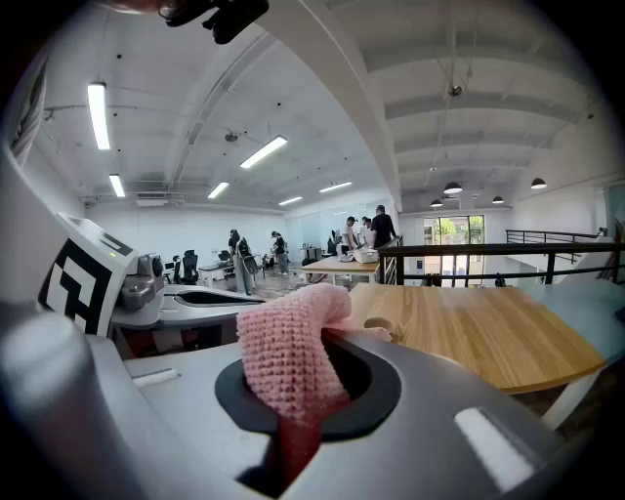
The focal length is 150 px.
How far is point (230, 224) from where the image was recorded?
17.457ft

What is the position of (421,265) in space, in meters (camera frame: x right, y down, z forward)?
(4.564, 0.489, 5.319)

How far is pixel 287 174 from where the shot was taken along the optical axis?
5.10 meters

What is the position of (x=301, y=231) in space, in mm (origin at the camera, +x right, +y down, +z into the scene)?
(-466, -945, 6427)

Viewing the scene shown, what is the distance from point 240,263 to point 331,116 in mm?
3903

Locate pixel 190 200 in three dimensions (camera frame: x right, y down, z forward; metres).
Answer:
(-4.183, -1.828, 4.103)

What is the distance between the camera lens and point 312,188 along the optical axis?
613.7 cm

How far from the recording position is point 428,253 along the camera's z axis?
961 mm

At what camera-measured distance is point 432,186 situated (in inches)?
201.78

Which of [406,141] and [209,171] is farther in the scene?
[209,171]

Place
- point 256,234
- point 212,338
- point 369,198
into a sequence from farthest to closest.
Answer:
point 256,234, point 369,198, point 212,338

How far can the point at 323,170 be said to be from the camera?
5114 mm

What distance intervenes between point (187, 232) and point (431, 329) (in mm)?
6082

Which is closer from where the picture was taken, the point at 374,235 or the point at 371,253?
the point at 371,253

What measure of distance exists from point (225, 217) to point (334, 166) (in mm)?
4553

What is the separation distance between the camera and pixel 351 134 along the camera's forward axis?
124.87 inches

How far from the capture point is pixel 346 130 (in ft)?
9.89

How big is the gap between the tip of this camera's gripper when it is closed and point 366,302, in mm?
803

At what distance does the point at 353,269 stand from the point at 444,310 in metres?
1.14

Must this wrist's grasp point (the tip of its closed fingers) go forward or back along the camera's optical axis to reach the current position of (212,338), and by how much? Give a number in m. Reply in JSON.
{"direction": "back", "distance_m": 0.020}

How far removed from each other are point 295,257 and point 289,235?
0.99 metres

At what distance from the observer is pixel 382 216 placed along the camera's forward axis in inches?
103.85

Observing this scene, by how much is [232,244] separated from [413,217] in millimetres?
6764

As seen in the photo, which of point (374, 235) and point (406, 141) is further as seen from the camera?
point (406, 141)

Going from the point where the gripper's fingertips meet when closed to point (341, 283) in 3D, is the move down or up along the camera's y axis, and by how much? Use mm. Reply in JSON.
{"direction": "down", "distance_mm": 709}

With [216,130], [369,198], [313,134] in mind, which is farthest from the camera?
[369,198]

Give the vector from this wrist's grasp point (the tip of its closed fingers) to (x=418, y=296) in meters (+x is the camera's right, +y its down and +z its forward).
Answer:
(0.641, 0.203, 0.642)
